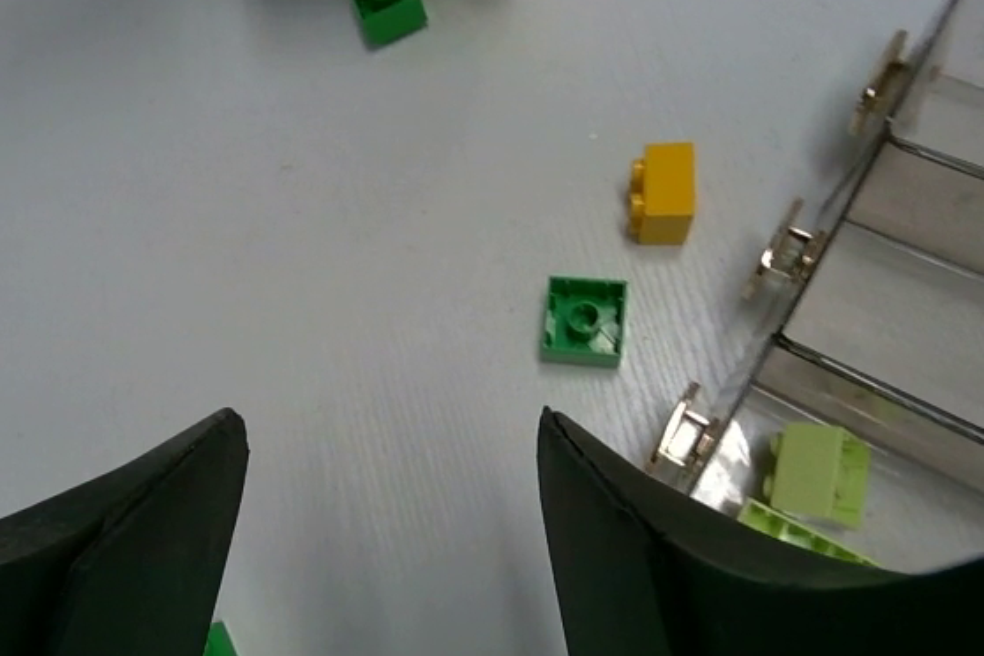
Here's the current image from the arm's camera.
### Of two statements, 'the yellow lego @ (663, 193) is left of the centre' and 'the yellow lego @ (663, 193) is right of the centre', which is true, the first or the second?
The second.

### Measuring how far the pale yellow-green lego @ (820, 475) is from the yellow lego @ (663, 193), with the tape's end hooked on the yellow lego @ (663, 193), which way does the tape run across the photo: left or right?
Right.

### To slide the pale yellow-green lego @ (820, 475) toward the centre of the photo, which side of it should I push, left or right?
Right.

